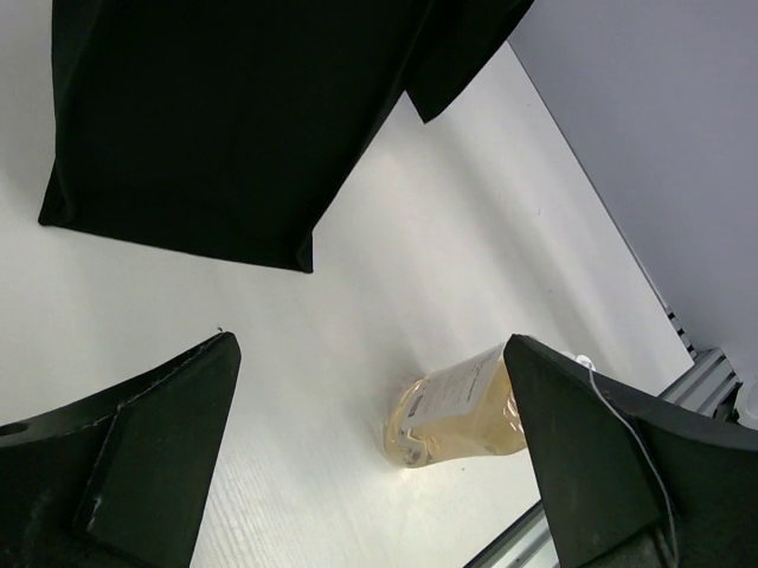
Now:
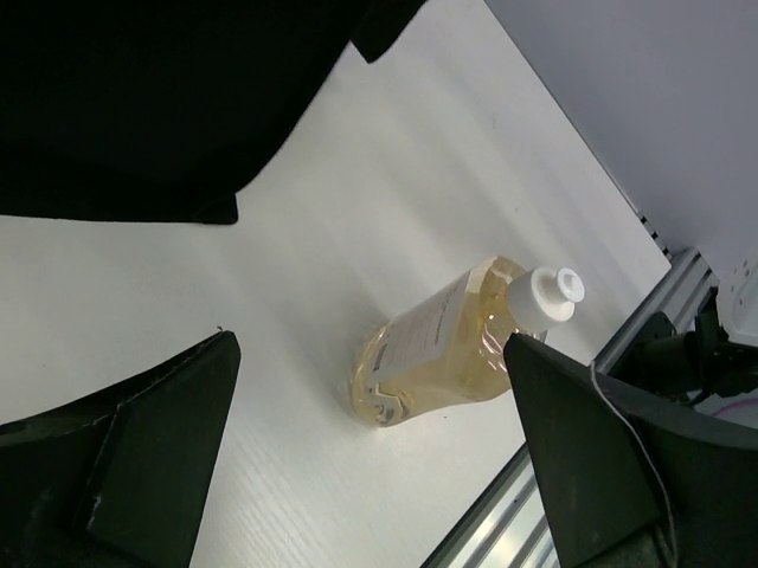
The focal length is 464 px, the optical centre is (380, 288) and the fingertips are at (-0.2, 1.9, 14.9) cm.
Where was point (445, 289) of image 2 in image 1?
[480, 356]
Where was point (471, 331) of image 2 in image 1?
[499, 395]
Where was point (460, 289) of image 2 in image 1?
[494, 358]
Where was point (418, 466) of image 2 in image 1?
[434, 509]
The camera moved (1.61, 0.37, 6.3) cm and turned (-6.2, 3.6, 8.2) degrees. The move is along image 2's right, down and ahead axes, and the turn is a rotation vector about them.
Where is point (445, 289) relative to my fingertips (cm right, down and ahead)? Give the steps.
In image 1: (480, 356)
Lens distortion: small
With the camera's turn undone = (480, 356) rotated by (6.2, -3.6, -8.2) degrees = (454, 292)
Shift in x = 454 - 445 = 9 px, too small to triangulate
Estimated depth ≈ 29.8 cm
Right of the camera = (x - centre x) · depth / focal length = (445 - 380) · 29.8 / 464 = 4.2 cm
Down from the camera = (y - centre y) · depth / focal length = (289 - 288) · 29.8 / 464 = 0.1 cm
Offset = (right, down, depth) - fingertips = (4.2, 0.1, 29.8) - (-0.2, 1.9, 14.9) = (4.4, -1.8, 14.9) cm
Would closing now pinch that exact spot? no
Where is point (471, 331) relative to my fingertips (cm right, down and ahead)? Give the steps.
In image 1: (499, 395)
Lens distortion: small
With the camera's turn undone = (499, 395) rotated by (6.2, -3.6, -8.2) degrees = (477, 327)
Shift in x = 477 - 471 = 6 px, too small to triangulate
Estimated depth ≈ 24.5 cm
Right of the camera = (x - centre x) · depth / focal length = (471 - 380) · 24.5 / 464 = 4.8 cm
Down from the camera = (y - centre y) · depth / focal length = (331 - 288) · 24.5 / 464 = 2.3 cm
Offset = (right, down, depth) - fingertips = (4.8, 2.3, 24.5) - (-0.2, 1.9, 14.9) = (5.0, 0.4, 9.6) cm
Would closing now pinch that exact spot? no
